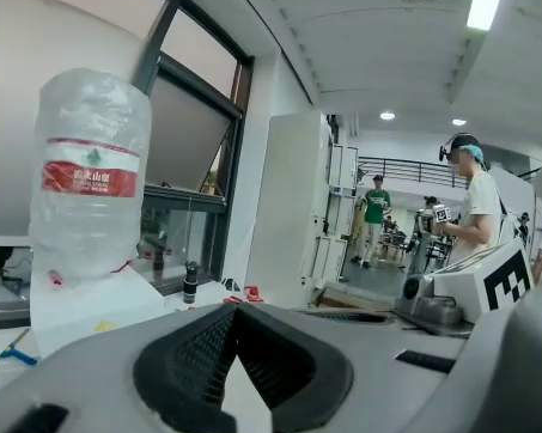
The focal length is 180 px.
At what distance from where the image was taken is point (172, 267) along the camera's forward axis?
4.509 ft

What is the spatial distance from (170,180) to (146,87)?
23.99 inches

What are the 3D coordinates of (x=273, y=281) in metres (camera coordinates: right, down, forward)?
(0.027, 0.490, 1.327)

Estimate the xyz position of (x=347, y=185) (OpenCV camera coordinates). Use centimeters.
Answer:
(74.2, -28.9, 171.7)

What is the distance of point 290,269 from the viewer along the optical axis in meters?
1.278

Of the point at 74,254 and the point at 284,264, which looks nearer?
the point at 74,254

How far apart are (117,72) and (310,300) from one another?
8.473 feet

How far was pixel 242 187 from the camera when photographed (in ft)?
4.864

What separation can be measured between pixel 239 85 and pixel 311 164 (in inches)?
42.68

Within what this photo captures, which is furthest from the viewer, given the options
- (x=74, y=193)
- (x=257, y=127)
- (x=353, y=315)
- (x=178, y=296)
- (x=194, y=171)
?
(x=257, y=127)

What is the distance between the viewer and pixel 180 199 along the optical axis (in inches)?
42.16

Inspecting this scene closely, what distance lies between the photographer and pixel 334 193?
6.537ft

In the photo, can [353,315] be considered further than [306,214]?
No

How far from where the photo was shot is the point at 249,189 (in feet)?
4.771

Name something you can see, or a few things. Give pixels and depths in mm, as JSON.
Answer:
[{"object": "bottle", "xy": [92, 191], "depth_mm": 230}]

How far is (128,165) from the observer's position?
0.294 m

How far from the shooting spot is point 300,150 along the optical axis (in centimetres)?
127.8

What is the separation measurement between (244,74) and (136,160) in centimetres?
172.5
